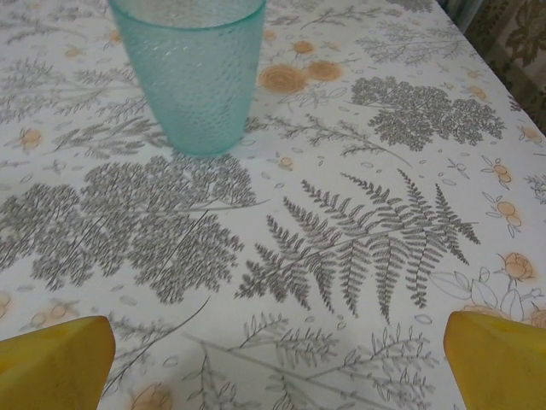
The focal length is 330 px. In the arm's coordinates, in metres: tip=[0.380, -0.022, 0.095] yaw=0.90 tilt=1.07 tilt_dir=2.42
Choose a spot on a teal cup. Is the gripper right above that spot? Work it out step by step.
Teal cup: pixel (189, 69)
Going straight down, the gripper lands at: (263, 378)
Gap right in the image ≈ -0.042 m
Gap up in the image ≈ 0.122 m
Image right, in the arm's axes = (cos(yaw), sin(yaw)) = (cos(0.90), sin(0.90)) = (0.622, 0.783)
Image up, in the arm's axes = (-sin(yaw), cos(yaw)) = (-0.783, 0.622)
Move = gap right · image right + gap up · image up = -0.042 · (0.622, 0.783) + 0.122 · (-0.783, 0.622) = (-0.122, 0.043) m
Target = tip + move = (0.380, -0.022) + (-0.122, 0.043) = (0.258, 0.021) m
Distance to move = √((-0.122)² + 0.043²) = 0.129 m
Lined up (within 0.02 m)? 0.129 ≥ 0.02, so no
